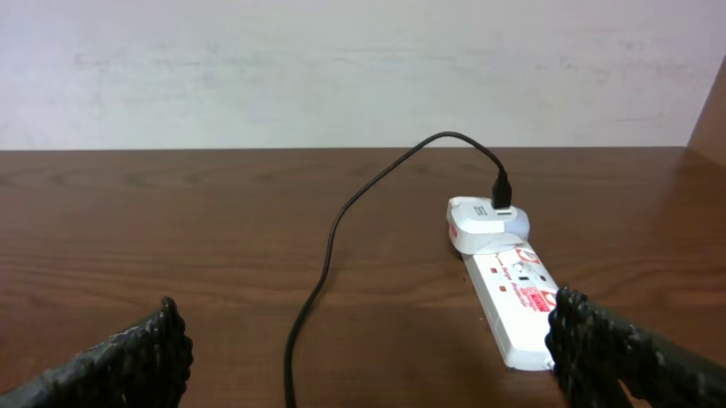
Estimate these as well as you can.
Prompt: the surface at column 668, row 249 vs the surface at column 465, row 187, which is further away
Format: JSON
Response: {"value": "surface at column 465, row 187"}

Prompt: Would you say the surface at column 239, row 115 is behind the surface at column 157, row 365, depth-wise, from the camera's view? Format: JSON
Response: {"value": true}

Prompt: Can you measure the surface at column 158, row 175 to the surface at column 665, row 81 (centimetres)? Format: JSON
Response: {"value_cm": 80.2}

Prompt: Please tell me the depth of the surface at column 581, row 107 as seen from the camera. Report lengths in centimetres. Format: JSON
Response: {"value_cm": 59.7}

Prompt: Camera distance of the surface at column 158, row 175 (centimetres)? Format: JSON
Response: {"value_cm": 55.1}

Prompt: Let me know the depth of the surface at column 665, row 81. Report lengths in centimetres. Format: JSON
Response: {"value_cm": 57.6}

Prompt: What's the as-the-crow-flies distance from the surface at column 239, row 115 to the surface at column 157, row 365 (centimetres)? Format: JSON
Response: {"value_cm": 56.6}

